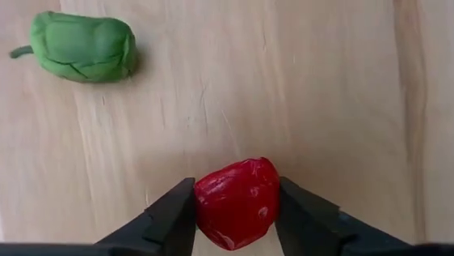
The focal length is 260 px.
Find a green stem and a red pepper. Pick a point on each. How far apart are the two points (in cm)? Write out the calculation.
Green stem: pixel (24, 49), depth ~ 11.6 cm
Red pepper: pixel (236, 191), depth ~ 9.4 cm
Offset in the image plane ~ 11.0 cm
Depth offset = 11.6 - 9.4 = 2.2 cm
Distance = sqrt(offset in the image plane**2 + depth offset**2) = sqrt(11.0**2 + 2.2**2) = 11.2 cm
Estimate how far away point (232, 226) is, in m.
0.095
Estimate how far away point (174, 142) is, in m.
0.116
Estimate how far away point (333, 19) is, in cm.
10.8
